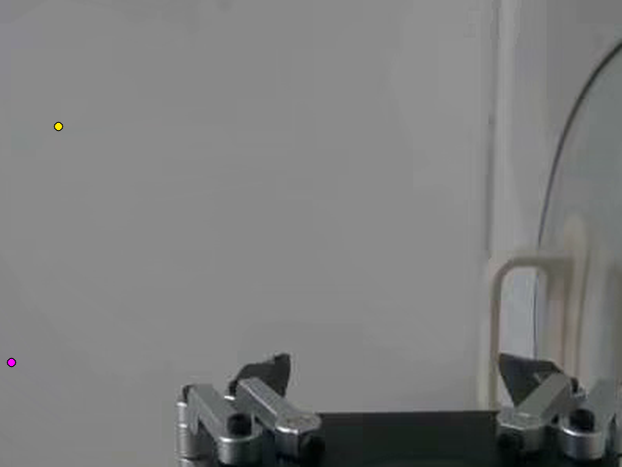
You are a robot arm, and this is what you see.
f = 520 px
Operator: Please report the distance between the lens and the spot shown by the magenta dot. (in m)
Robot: 0.727
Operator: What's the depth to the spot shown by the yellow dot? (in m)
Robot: 0.674
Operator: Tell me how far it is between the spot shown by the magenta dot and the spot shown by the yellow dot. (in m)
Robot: 0.320
